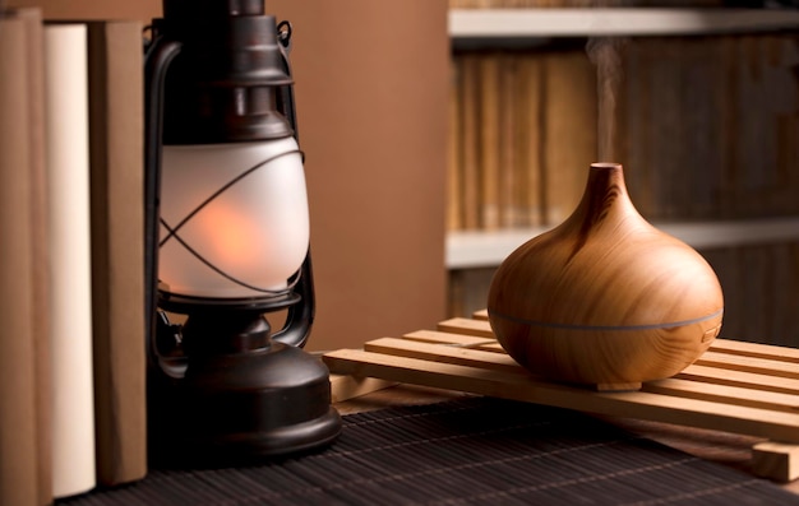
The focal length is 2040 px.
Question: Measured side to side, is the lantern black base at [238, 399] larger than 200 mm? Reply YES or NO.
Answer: NO

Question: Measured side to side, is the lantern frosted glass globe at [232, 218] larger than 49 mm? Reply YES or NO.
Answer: YES

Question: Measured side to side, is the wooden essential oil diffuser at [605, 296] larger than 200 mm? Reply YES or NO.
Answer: NO

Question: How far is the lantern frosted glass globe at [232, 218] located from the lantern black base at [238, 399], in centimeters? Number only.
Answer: 10.3

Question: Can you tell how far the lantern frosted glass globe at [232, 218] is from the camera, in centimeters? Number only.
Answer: 116.1

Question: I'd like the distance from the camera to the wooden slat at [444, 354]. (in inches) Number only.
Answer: 52.2

